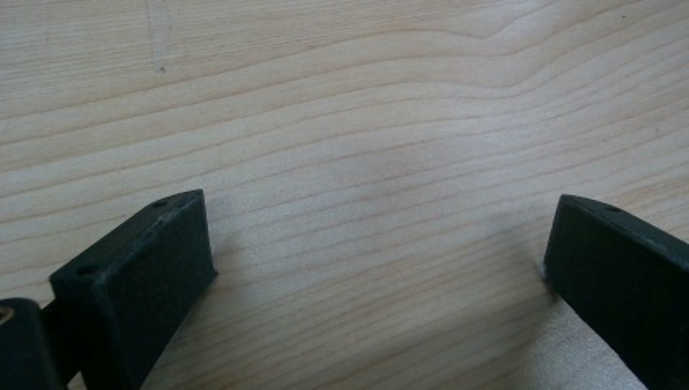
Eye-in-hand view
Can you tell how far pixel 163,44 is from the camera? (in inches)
5.3 inches.
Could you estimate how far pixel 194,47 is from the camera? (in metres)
0.133 metres.
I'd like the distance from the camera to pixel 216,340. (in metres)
0.093 metres.
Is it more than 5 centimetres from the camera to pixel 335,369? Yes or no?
Yes.
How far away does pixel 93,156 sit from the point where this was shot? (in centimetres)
11.4 centimetres.
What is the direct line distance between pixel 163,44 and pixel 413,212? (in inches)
4.4 inches.
